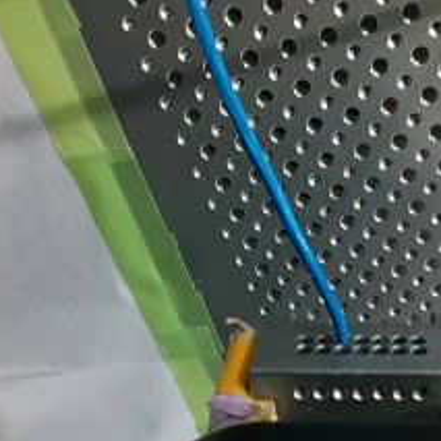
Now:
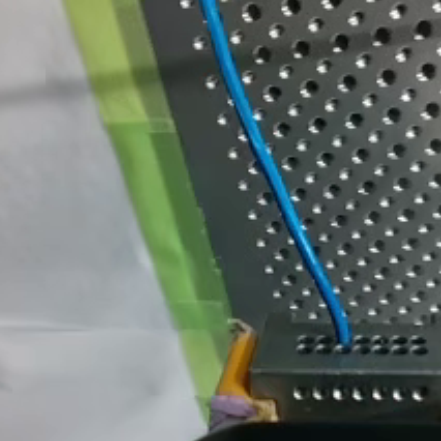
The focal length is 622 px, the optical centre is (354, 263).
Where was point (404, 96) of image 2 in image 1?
[360, 94]
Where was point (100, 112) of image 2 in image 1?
[57, 147]
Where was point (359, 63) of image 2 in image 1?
[309, 66]
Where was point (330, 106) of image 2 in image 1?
[287, 113]
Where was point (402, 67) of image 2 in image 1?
[354, 65]
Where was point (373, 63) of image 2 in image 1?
[324, 64]
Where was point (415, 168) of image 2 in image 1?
[382, 166]
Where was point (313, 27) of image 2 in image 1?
[258, 35]
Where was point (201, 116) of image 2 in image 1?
[160, 139]
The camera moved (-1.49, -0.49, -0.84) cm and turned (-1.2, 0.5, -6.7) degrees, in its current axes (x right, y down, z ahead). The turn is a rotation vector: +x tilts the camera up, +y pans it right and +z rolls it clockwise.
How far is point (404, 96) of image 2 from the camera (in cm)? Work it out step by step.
Match in image 1: (360, 94)
Lens distortion: small
Corrected for the turn = (360, 94) rotated by (1.2, -0.5, 6.7) degrees = (375, 82)
Disparity in x = 375 − 404 = -29 px
Pixels from centre = 375 − 354 = 21 px
Depth = (focal length × move right − pixels from centre × move ahead) ÷ disparity = (622 × (-1.49) − 21 × (-0.84)) ÷ (-29) = (-926.78 − (-17.64)) ÷ (-29) = -909.14 ÷ (-29) = 31.3 cm
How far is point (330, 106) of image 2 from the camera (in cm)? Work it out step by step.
Match in image 1: (287, 113)
Lens distortion: small
Corrected for the turn = (287, 113) rotated by (1.2, -0.5, 6.7) degrees = (300, 92)
Disparity in x = 300 − 330 = -30 px
Pixels from centre = 300 − 354 = -54 px
Depth = (focal length × move right − pixels from centre × move ahead) ÷ disparity = (622 × (-1.49) − (-54) × (-0.84)) ÷ (-30) = (-926.78 − 45.36) ÷ (-30) = -972.14 ÷ (-30) = 32.4 cm
